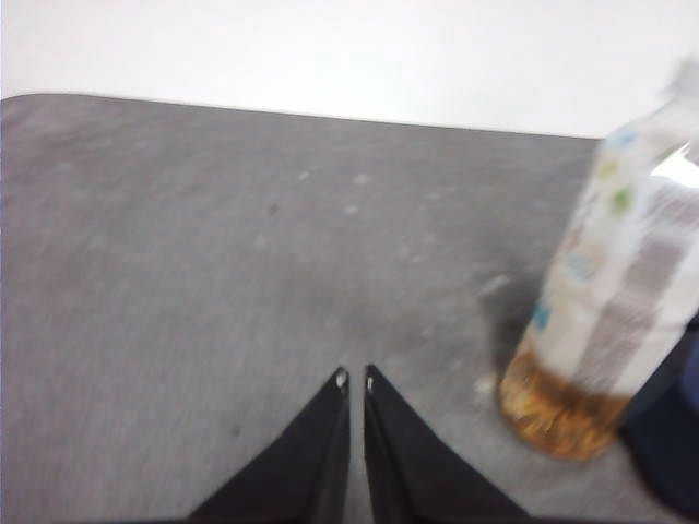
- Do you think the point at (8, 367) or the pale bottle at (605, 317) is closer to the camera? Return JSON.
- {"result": "pale bottle at (605, 317)"}
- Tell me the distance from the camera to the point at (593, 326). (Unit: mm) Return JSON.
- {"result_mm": 217}
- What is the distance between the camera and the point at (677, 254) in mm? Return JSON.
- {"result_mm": 196}
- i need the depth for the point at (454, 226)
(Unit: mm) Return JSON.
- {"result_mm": 481}
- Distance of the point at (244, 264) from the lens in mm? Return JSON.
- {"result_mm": 391}
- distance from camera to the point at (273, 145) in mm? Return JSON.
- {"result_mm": 593}
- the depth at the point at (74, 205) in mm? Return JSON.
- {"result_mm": 431}
